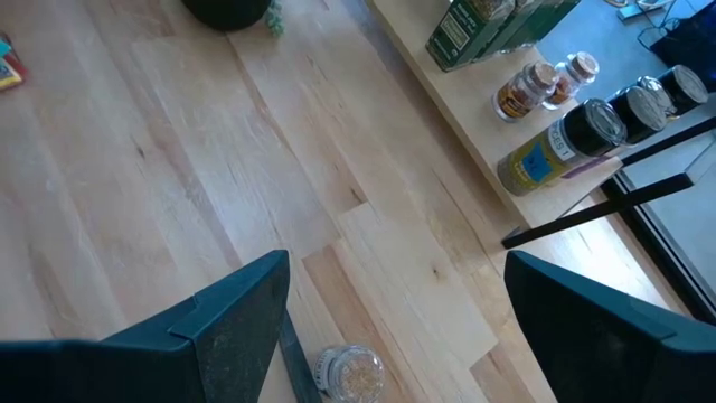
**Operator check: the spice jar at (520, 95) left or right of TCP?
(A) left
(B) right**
(B) right

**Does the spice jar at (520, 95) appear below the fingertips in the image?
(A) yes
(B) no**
(B) no

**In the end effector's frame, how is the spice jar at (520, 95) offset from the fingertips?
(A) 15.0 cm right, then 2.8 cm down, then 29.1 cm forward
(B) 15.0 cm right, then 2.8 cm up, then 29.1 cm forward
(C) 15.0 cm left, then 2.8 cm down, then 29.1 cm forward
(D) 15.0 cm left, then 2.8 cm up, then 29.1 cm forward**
(B) 15.0 cm right, then 2.8 cm up, then 29.1 cm forward

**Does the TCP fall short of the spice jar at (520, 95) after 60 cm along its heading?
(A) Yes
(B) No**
(B) No

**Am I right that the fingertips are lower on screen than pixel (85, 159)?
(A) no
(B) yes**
(B) yes

